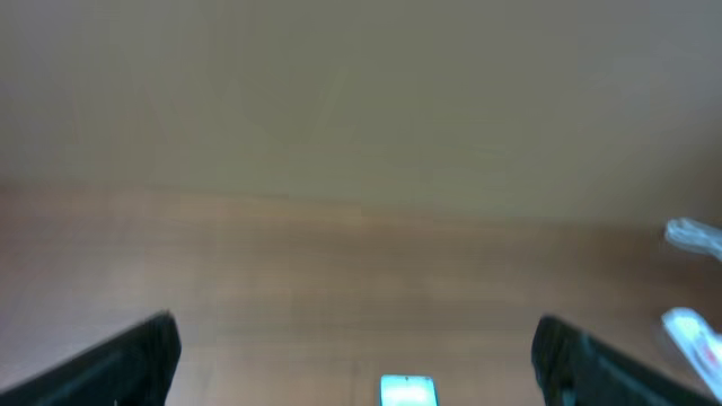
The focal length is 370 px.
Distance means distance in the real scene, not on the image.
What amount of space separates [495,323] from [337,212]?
29.9cm

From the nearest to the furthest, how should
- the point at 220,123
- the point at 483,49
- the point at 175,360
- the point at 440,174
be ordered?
the point at 175,360
the point at 483,49
the point at 220,123
the point at 440,174

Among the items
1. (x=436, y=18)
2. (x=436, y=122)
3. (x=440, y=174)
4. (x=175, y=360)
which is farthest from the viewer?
(x=440, y=174)

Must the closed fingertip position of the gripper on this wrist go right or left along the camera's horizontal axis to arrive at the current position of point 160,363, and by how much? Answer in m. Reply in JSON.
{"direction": "left", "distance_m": 0.047}

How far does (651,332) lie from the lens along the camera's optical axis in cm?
56.6

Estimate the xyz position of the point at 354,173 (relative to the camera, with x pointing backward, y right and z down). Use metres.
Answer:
(-0.606, -0.012, -0.051)

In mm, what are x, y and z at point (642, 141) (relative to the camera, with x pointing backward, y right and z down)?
(-619, 480, -107)

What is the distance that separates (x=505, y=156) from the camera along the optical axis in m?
0.61

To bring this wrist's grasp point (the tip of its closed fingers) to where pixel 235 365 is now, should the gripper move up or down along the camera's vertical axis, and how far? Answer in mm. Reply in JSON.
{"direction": "down", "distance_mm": 152}

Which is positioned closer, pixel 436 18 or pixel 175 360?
pixel 175 360

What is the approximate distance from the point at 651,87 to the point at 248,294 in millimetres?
662

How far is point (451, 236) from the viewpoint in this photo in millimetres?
637

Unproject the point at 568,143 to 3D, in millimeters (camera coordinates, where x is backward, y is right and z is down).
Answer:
(-606, 344, -100)

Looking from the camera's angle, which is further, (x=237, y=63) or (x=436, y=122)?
(x=436, y=122)

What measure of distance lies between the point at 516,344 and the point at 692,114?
479 mm

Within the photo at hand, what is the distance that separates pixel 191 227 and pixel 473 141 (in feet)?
1.49

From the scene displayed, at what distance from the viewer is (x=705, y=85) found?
556mm

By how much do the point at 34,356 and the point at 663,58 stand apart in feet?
2.86

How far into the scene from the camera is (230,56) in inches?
17.92

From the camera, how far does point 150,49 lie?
1.439 ft

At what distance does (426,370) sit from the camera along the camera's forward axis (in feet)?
1.49

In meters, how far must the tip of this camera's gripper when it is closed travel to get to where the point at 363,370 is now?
0.38

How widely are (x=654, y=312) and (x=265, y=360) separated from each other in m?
0.62

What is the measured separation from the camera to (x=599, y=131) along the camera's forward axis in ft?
1.95

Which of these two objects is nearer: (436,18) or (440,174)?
(436,18)

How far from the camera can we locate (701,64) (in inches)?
20.90

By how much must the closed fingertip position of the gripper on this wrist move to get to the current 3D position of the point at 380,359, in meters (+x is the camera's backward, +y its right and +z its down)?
(-0.358, 0.025, 0.159)
